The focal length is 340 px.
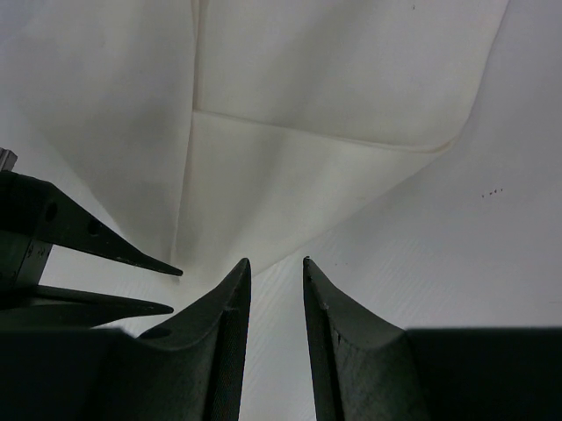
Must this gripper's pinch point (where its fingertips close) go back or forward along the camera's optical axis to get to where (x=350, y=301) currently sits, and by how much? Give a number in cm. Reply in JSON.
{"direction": "back", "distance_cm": 5.2}

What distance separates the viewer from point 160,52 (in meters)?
0.233

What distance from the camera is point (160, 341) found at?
66 mm

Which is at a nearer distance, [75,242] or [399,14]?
[75,242]

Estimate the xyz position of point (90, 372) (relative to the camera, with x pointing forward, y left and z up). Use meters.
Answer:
(0.031, 0.017, -0.015)

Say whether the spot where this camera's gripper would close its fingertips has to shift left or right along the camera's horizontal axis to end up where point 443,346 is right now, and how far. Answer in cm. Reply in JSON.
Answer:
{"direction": "right", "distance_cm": 1.7}

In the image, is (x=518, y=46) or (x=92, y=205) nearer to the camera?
(x=518, y=46)

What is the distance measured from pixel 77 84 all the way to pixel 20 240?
5.87 inches

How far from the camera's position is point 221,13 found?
22.1 cm

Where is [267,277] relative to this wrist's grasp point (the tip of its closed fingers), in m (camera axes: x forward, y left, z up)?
(0.120, 0.007, -0.031)

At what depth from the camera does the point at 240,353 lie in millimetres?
105

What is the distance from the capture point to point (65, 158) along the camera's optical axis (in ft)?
0.863

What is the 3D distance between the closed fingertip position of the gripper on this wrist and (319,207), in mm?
107

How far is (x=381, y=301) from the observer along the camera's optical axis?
0.263m

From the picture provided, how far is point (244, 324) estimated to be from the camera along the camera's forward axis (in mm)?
115

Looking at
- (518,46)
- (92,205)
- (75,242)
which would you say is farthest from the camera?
(92,205)

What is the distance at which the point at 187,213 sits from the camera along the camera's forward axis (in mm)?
263

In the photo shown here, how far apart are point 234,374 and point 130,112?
21.4 centimetres

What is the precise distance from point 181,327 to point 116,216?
0.730 feet

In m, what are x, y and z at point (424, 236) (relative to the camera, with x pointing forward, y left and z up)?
(0.245, -0.104, -0.018)

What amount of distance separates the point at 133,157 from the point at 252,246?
0.364ft

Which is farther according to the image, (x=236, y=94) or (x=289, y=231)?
(x=289, y=231)

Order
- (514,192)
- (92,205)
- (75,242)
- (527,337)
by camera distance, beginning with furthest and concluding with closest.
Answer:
1. (92,205)
2. (514,192)
3. (75,242)
4. (527,337)

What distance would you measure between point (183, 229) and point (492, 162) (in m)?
0.225

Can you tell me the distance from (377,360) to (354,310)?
5.0 cm

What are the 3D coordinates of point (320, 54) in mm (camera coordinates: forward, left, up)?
(221, -27, 101)

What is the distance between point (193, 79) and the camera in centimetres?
23.5
